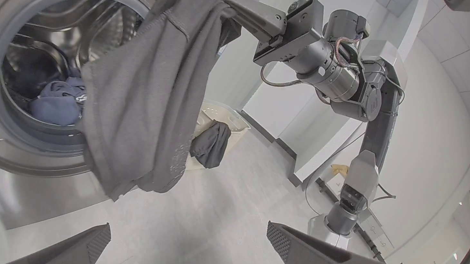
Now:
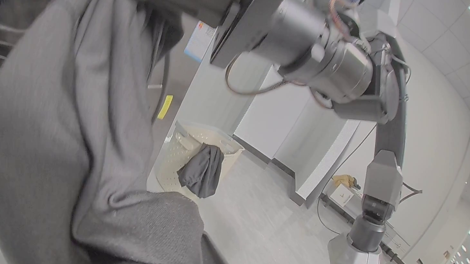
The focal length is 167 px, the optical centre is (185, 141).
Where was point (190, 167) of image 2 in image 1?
[200, 141]
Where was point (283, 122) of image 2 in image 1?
[292, 104]
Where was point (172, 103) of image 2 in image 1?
hidden
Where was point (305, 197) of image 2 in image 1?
[301, 180]
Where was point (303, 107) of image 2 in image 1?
[314, 93]
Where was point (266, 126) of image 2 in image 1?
[275, 106]
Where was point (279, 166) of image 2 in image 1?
[282, 146]
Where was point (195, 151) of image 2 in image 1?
[205, 127]
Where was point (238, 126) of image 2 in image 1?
[247, 103]
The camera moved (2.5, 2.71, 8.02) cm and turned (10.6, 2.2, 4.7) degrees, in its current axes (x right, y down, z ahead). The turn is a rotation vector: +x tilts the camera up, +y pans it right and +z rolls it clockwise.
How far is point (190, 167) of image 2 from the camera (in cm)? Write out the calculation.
In image 1: (200, 141)
Lens distortion: small
Without the rotation = (200, 141) rotated by (-10.6, -2.2, -4.7) degrees = (195, 171)
Disparity in x = 195 - 190 = 5 px, too small to triangulate
Depth ≈ 66.5 cm
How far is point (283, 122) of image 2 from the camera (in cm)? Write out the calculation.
In image 1: (292, 104)
Lens distortion: too large to triangulate
Depth ≈ 217.5 cm
